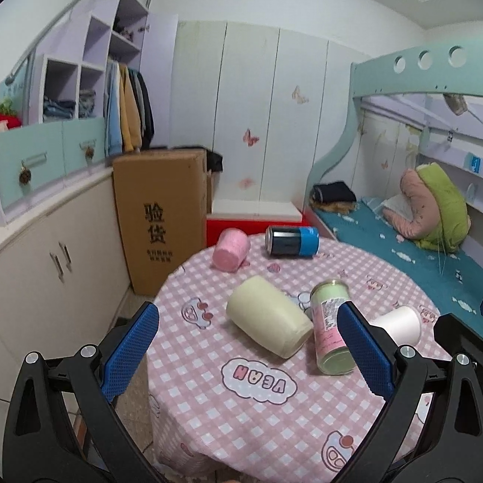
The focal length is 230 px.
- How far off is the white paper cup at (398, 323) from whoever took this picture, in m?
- Relative to the camera, the white paper cup at (398, 323) sits at a depth of 0.260 meters.
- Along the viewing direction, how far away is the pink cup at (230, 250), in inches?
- The z-distance from the camera to the pink cup at (230, 250) is 17.0 inches.
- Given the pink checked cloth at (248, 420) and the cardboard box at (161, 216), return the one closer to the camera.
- Of the pink checked cloth at (248, 420) and the cardboard box at (161, 216), nearest the camera position is the pink checked cloth.
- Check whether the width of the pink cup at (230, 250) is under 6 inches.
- Yep.
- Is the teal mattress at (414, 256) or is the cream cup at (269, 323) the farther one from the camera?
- For the teal mattress at (414, 256) versus the cream cup at (269, 323), the deeper object is the teal mattress.
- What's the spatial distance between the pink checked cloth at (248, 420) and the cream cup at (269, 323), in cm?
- The straight-line distance between the pink checked cloth at (248, 420) and the cream cup at (269, 323) is 12.6 centimeters.
